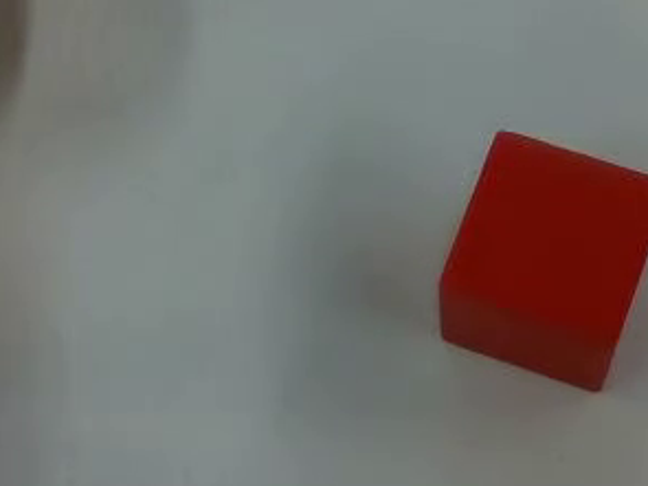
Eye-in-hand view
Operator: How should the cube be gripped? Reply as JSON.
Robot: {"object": "cube", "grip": "pinch two opposite side faces", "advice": "line the jaws up with its rotated sides before closing"}
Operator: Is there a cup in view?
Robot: No, there isn't.
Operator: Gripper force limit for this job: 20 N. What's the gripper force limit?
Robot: The gripper force limit is 20 N.
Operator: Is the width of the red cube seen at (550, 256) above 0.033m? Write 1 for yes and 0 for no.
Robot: 1
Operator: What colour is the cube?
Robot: Red.
